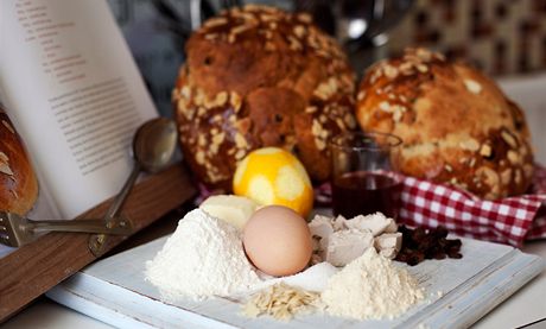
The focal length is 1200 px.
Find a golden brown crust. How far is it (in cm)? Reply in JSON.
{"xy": [261, 93], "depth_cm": 101.4}
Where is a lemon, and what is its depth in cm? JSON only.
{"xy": [274, 179], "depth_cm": 94.6}
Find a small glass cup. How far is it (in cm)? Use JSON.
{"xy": [366, 174], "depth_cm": 99.3}
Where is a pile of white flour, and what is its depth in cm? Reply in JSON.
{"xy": [201, 260], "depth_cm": 84.5}
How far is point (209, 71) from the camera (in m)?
1.028
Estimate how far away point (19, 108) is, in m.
0.916
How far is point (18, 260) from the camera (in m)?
0.844
